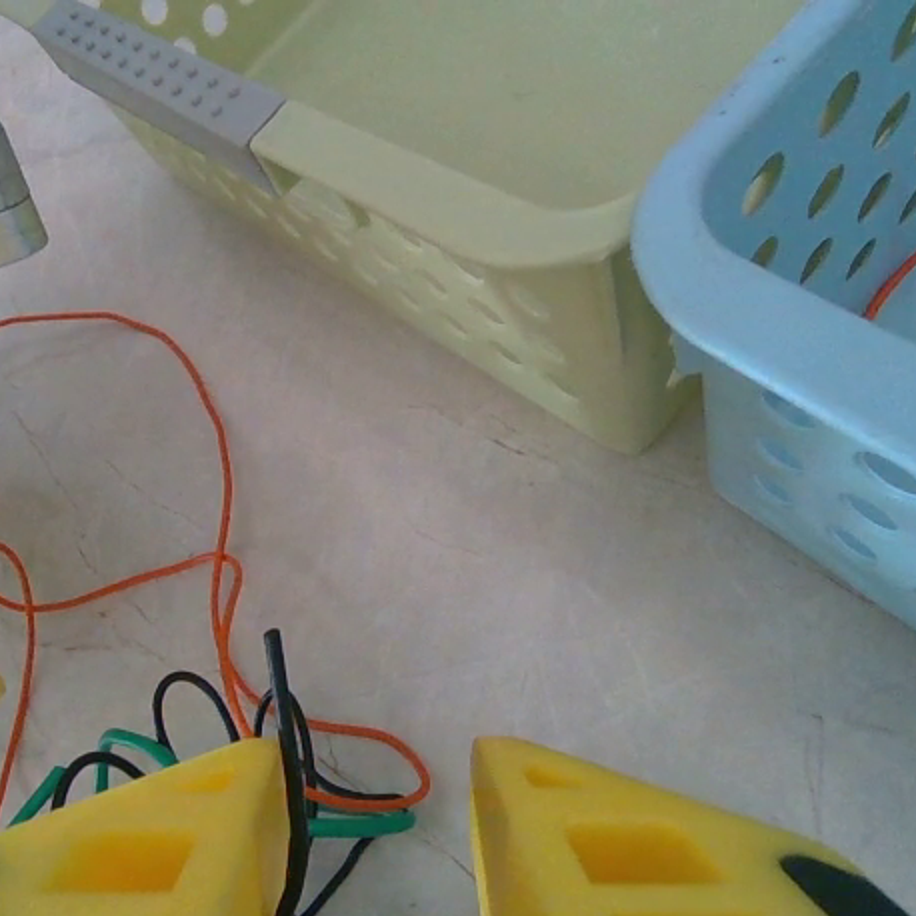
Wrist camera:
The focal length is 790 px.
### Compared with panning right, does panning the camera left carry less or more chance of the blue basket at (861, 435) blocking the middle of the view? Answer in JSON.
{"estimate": "less"}

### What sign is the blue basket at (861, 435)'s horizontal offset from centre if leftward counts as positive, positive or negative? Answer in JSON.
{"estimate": "negative"}

